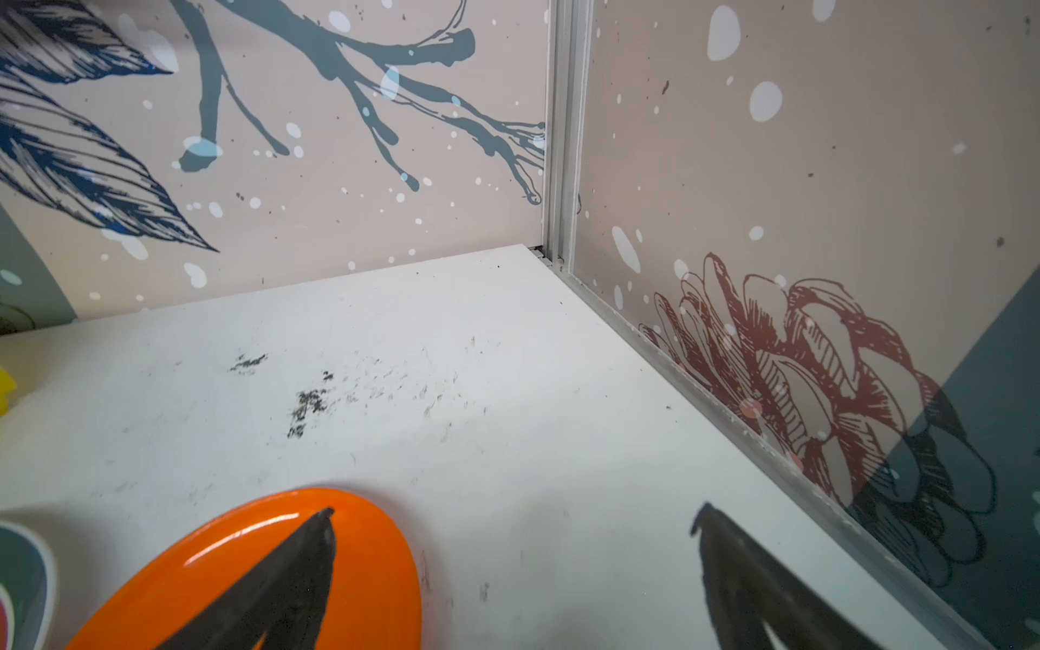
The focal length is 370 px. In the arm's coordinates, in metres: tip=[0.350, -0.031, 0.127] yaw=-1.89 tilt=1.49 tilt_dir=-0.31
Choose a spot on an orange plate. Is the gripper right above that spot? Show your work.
Orange plate: pixel (371, 562)
Spot straight below the gripper: below the image
Gap right in the image ≈ -0.075 m
Gap up in the image ≈ 0.046 m
Image right, in the arm's axes = (cos(yaw), sin(yaw)) = (cos(-1.89), sin(-1.89)) = (-0.314, -0.949)
Image up, in the arm's axes = (-sin(yaw), cos(yaw)) = (0.949, -0.314)
Move = gap right × image right + gap up × image up = -0.075 × (-0.314, -0.949) + 0.046 × (0.949, -0.314) = (0.067, 0.057) m
Target = tip + move = (0.350, -0.031) + (0.067, 0.057) = (0.417, 0.026) m
Distance to move = √(0.067² + 0.057²) = 0.088 m
Lined up (within 0.02 m)? 0.088 ≥ 0.02, so no
